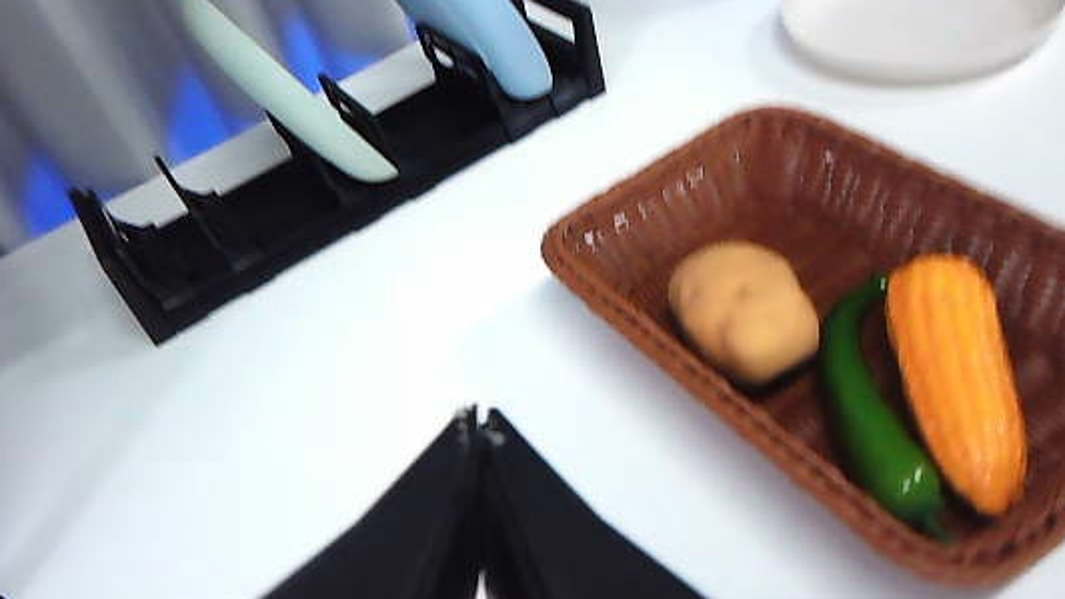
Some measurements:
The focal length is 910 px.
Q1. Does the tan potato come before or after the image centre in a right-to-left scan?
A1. Before.

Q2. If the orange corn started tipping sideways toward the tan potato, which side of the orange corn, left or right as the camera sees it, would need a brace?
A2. Left.

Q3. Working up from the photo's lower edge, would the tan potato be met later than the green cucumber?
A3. Yes.

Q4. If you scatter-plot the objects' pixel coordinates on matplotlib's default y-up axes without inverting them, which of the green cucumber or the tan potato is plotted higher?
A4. The green cucumber.

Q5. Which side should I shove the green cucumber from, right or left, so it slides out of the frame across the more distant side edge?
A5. Right.

